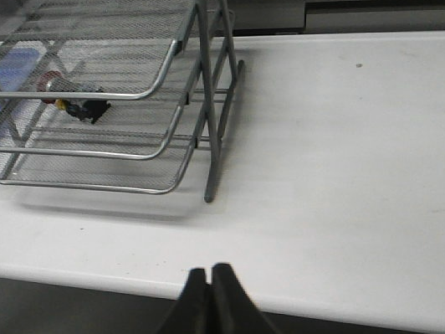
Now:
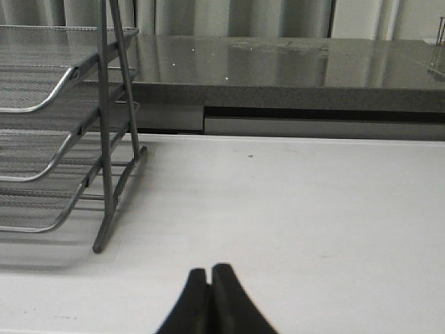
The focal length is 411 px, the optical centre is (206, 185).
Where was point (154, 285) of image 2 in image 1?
[263, 240]
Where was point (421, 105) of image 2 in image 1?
out of view
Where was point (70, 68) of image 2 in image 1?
[173, 40]
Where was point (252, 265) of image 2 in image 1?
[357, 221]
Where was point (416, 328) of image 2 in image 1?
out of view
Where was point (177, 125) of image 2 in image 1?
[275, 24]
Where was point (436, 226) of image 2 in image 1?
out of view
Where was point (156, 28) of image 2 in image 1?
out of view
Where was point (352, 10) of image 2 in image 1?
out of view
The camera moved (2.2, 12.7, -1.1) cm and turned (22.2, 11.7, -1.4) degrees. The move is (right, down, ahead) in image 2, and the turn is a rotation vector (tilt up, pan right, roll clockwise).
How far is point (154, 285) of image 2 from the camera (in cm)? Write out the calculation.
Same point in image 1: (263, 240)
Lens distortion: small
With the camera's turn undone = (263, 240) rotated by (-22.2, -11.7, 1.4) degrees = (176, 420)
Disparity in y = 420 - 285 = 135 px
Pixels from centre = 420 - 185 = 235 px
Depth = (focal length * move down - pixels from centre * move ahead) / disparity = (411 * 12.7 - 235 * (-1.1)) / 135 = (5219.7 - (-258.5)) / 135 = 5478.2 / 135 = 40.6 cm
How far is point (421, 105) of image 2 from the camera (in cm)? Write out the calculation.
Same point in image 1: out of view, so can't triangulate
Depth: about 70.9 cm
